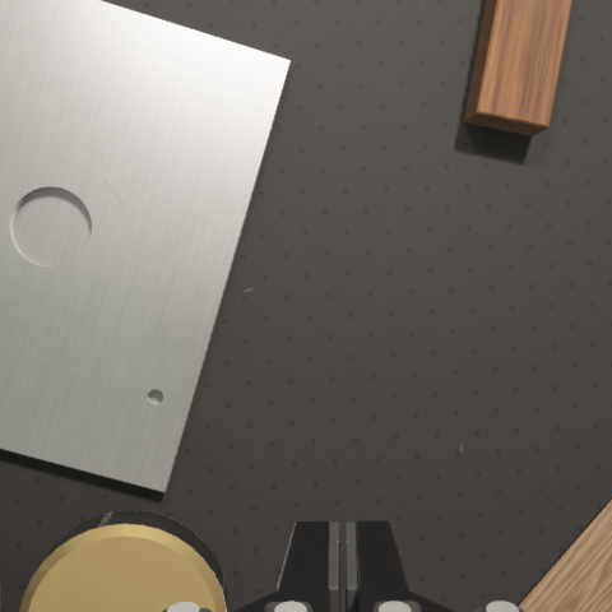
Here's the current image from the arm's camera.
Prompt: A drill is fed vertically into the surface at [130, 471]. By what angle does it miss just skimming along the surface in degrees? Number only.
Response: 90

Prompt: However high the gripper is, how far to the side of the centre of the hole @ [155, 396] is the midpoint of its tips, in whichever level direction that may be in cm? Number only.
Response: 5.2

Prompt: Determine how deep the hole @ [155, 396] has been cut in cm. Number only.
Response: 0.8

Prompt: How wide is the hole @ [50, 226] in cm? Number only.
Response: 3.4

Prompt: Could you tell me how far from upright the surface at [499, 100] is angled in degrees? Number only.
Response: 90

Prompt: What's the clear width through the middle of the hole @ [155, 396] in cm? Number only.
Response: 0.7

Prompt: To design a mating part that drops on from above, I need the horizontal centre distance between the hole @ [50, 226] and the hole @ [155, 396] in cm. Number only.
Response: 8.5

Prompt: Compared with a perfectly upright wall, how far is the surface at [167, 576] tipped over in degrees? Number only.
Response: 90

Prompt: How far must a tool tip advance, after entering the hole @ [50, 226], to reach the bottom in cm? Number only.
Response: 0.7

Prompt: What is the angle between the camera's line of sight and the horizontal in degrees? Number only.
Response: 86

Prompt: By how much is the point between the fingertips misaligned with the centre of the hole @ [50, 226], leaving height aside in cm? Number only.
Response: 12.1

